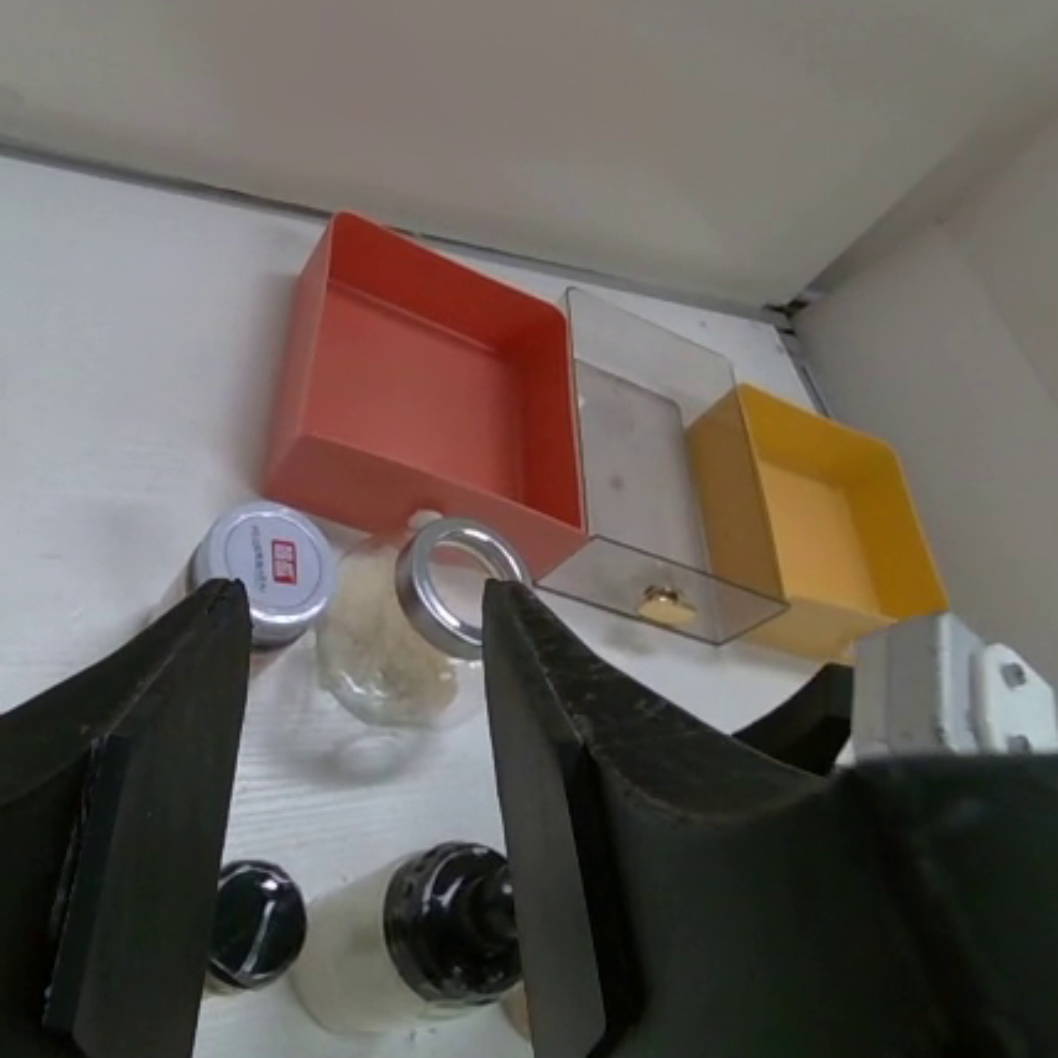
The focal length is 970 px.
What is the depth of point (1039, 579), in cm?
80.7
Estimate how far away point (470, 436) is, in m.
0.652
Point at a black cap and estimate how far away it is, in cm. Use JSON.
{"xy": [260, 915], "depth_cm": 32.5}
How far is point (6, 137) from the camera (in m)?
0.597
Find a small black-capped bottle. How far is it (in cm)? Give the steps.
Location: (409, 947)
Endpoints: (386, 869), (426, 1024)
Size in pixels = sqrt((426 - 386)^2 + (1024 - 869)^2) = 160 px
Actual size: about 6.3 cm
Distance from the camera = focal length * actual size / size in pixels = 970 * 6.3 / 160 = 38.2 cm
